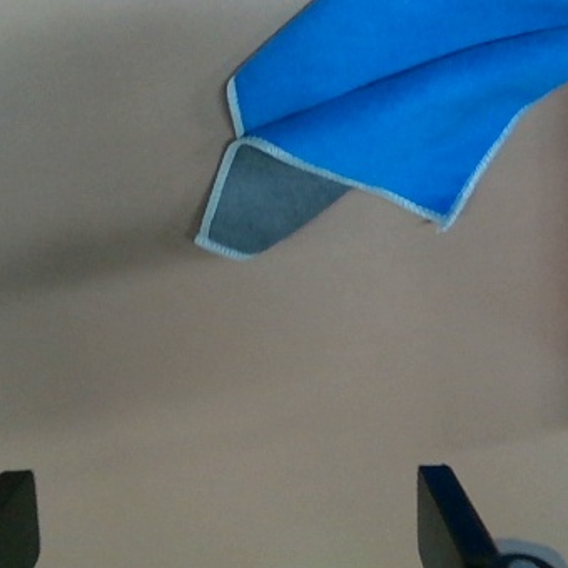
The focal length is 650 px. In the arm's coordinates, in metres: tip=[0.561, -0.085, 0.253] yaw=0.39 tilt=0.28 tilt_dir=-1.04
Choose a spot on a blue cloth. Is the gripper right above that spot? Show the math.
Blue cloth: pixel (390, 92)
Spot straight below the gripper: (233, 184)
Gap right in the picture ≈ 0.092 m
Gap up in the picture ≈ 0.054 m
Picture right, in the arm's axes = (cos(yaw), sin(yaw)) = (cos(0.39), sin(0.39)) = (0.925, 0.380)
Picture up, in the arm's axes = (-sin(yaw), cos(yaw)) = (-0.380, 0.925)
Move = gap right × picture right + gap up × picture up = 0.092 × (0.925, 0.380) + 0.054 × (-0.380, 0.925) = (0.065, 0.085) m
New position = tip + move = (0.561, -0.085) + (0.065, 0.085) = (0.626, 0.000) m
Distance to move = √(0.065² + 0.085²) = 0.107 m
Lined up (within 0.02 m)? 0.107 ≥ 0.02, so no
